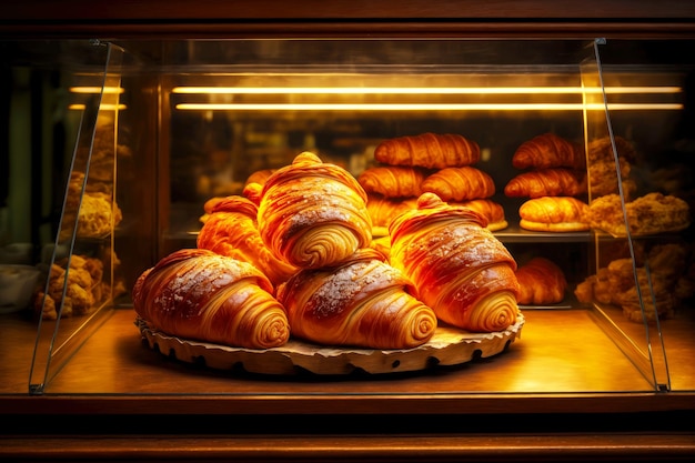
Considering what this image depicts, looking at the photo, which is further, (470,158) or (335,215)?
(470,158)

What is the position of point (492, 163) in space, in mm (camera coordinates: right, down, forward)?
(402, -188, 2143)

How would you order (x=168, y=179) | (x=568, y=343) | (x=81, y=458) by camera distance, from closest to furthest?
(x=81, y=458)
(x=568, y=343)
(x=168, y=179)

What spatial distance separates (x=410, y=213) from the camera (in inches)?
72.6

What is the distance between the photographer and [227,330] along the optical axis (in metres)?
1.61

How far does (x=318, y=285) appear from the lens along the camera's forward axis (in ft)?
5.34

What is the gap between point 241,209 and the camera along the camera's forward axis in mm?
1964

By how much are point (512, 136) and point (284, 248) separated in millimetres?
812

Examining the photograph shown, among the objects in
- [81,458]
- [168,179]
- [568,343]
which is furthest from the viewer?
[168,179]

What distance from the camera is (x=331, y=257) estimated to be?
1626mm

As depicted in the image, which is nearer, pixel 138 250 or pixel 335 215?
pixel 335 215

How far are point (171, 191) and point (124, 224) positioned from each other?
0.16 meters

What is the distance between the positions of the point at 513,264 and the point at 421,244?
214mm

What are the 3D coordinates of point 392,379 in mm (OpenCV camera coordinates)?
(93, 306, 1600)

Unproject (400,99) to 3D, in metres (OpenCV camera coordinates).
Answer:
(0.14, -0.36, 2.08)

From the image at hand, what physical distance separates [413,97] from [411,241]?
47 cm

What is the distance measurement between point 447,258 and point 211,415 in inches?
23.8

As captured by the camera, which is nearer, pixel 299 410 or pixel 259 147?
pixel 299 410

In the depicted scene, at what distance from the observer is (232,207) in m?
1.97

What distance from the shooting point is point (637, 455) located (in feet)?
4.86

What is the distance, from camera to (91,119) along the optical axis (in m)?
1.68

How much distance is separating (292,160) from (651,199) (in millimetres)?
934

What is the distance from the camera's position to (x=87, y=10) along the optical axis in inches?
61.4
